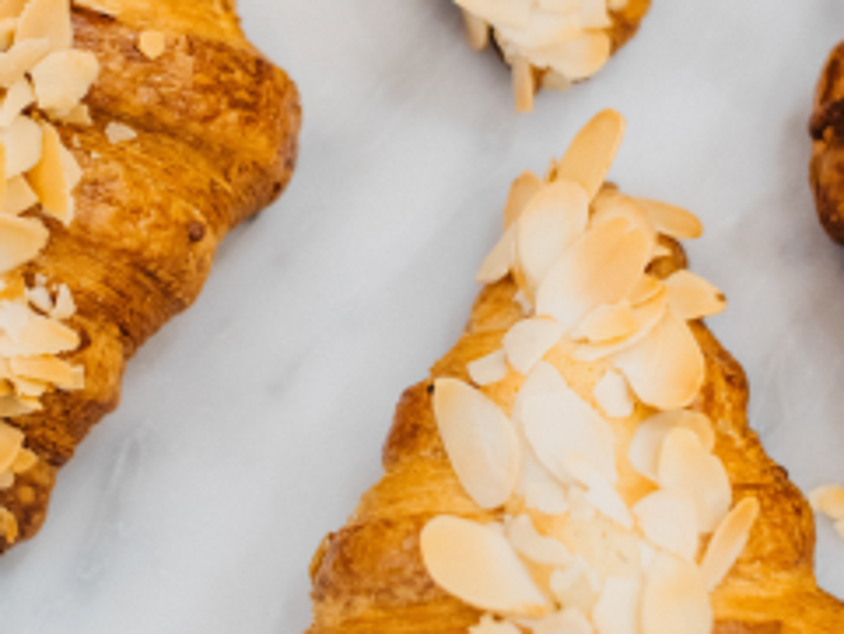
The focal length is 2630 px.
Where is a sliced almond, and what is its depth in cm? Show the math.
Position in the image: (478, 443)
Opposite edges: (450, 380), (506, 502)
Span in the image = sqrt((506 - 450)**2 + (502 - 380)**2) = 134 px
True span ~ 1.9 cm
Depth = focal length * true span / span in the image = 2630 * 1.9 / 134 = 37.3 cm
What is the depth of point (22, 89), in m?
0.376
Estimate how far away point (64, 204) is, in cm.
37.6
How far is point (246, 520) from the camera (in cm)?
40.6
